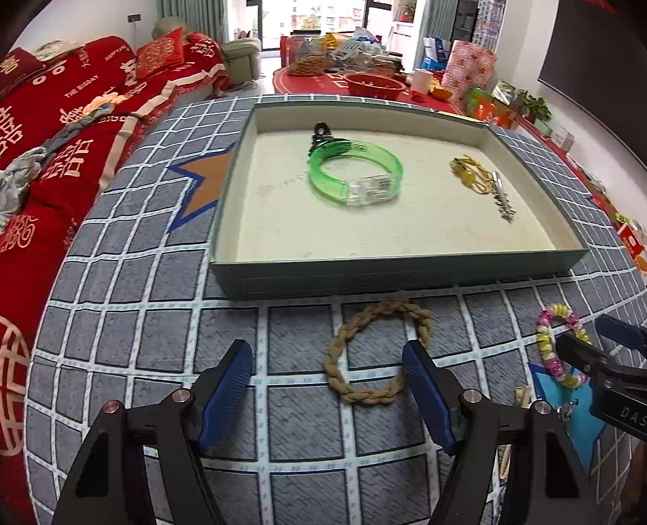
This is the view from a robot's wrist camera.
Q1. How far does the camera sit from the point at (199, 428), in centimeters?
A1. roughly 6.0 centimeters

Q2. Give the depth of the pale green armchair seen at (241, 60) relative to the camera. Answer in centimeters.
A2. roughly 166.2 centimeters

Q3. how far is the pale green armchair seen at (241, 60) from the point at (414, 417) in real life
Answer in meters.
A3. roughly 2.511 meters

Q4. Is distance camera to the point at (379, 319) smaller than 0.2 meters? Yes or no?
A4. yes

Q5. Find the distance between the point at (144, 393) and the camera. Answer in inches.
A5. roughly 4.0 inches

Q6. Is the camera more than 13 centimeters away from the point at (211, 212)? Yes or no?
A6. yes

